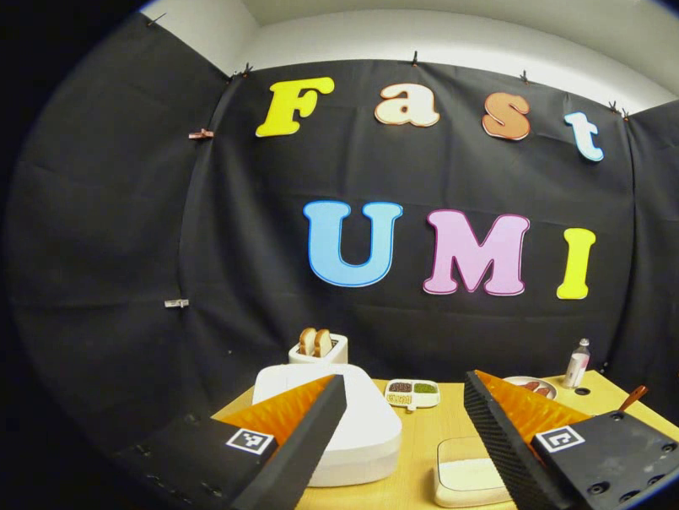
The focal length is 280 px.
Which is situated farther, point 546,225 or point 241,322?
point 241,322

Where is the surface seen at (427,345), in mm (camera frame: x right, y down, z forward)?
(279, 346, 815)

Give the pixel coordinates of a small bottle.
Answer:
(577, 364)

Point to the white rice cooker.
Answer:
(355,418)

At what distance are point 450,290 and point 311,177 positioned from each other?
64.2cm

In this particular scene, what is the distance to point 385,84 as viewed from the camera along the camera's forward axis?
851 mm

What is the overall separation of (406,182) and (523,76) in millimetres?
761

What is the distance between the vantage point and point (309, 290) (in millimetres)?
918

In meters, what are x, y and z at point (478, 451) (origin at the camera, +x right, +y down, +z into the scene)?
(0.262, 0.489, 0.374)

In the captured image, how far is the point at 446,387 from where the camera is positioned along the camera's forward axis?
705mm

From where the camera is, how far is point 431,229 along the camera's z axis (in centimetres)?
82.3

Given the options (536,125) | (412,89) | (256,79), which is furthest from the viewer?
(256,79)

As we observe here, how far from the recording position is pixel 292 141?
0.919 meters

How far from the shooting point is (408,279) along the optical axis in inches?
33.07

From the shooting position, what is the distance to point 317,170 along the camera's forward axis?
0.906 m

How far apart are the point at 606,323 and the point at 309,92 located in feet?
5.076

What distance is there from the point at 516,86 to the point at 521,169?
0.441 metres

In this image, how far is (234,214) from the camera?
935 millimetres

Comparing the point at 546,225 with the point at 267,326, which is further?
the point at 267,326
